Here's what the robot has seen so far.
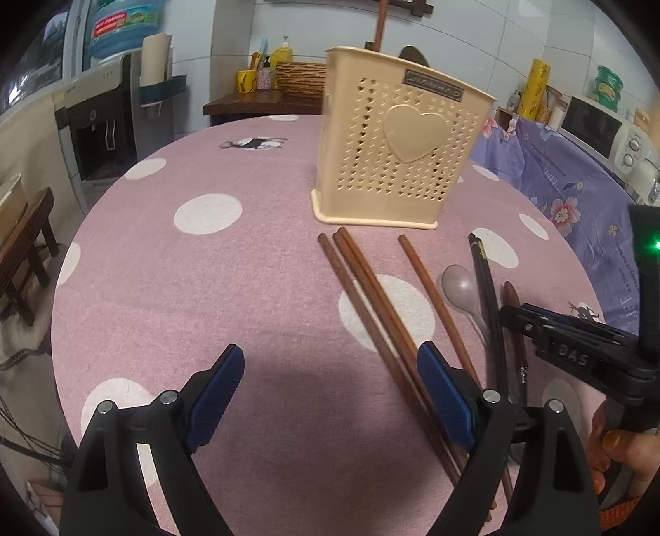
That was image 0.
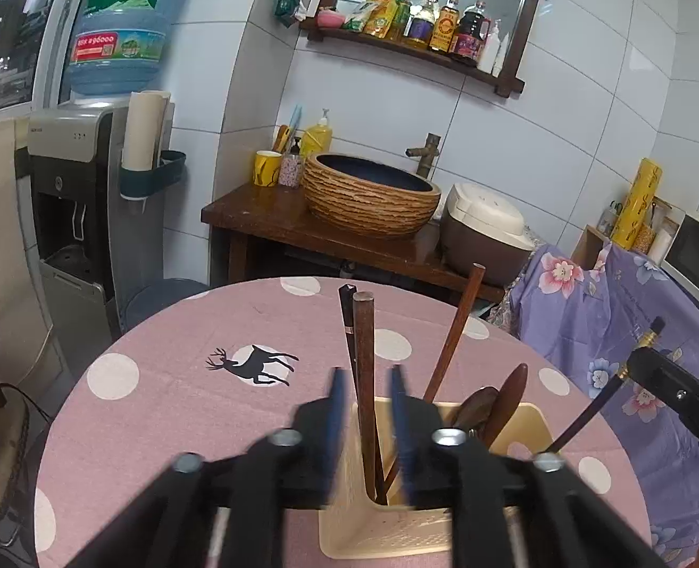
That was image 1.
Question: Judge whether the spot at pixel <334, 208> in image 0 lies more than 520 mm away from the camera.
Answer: No

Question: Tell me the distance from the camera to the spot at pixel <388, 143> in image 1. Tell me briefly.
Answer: Depth: 1049 mm.

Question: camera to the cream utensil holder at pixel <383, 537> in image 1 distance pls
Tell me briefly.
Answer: Close to 162 mm.

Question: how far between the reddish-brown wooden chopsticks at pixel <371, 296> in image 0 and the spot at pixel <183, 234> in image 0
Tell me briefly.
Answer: Somewhere around 169 mm.

